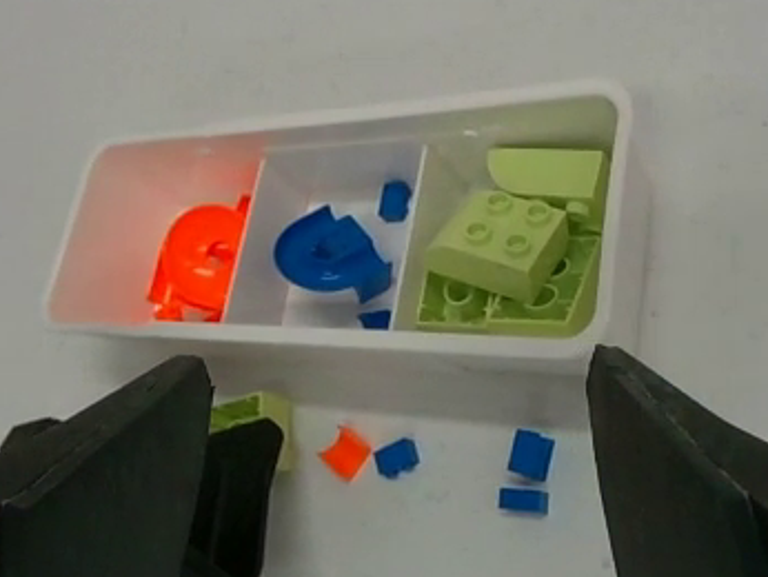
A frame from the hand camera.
1. What forward distance along the tool axis separates the fingertips from the green brick at column 504, row 240?
12.0 cm
2. how far is the green brick at column 504, row 240 off the gripper centerline, left or right?
Right by 3.2 cm
